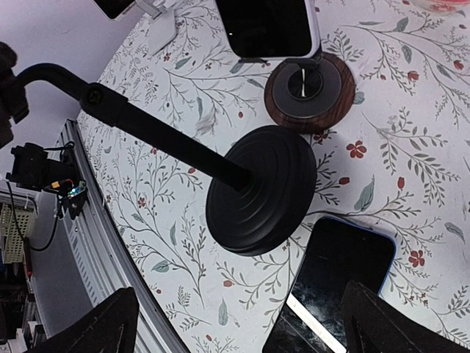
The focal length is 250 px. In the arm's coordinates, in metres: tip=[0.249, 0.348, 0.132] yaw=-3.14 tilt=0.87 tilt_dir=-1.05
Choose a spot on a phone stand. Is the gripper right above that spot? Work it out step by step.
Phone stand: at (309, 92)
Going straight down, the gripper lands at: (310, 271)
Error right in the image ≈ 0.017 m
Error up in the image ≈ 0.158 m
Image right, in the arm's axes = (cos(yaw), sin(yaw)) = (cos(-3.14), sin(-3.14)) = (-1.000, -0.002)
Image up, in the arm's axes = (-sin(yaw), cos(yaw)) = (0.002, -1.000)
Move = error right * image right + error up * image up = 0.017 * (-1.000, -0.002) + 0.158 * (0.002, -1.000) = (-0.017, -0.158) m
New position = tip + move = (0.249, 0.348) + (-0.017, -0.158) = (0.232, 0.190) m
Distance to move = sqrt((-0.017)^2 + (-0.158)^2) = 0.159 m
Lined up (within 0.02 m)? 0.159 >= 0.02, so no
